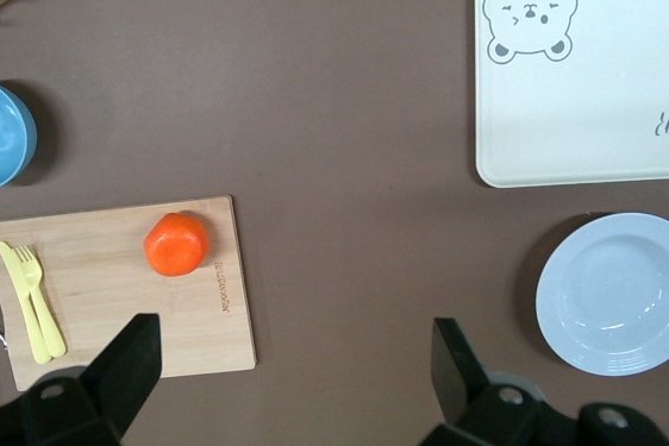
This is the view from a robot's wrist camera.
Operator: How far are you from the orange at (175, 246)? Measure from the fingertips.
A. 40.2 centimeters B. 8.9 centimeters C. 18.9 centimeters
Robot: A. 40.2 centimeters
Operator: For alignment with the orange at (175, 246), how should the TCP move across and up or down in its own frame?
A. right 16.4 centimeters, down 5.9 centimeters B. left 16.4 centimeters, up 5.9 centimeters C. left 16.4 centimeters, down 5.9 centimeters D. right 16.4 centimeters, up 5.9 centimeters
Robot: C. left 16.4 centimeters, down 5.9 centimeters
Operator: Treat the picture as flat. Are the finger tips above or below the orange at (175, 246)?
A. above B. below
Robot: B. below
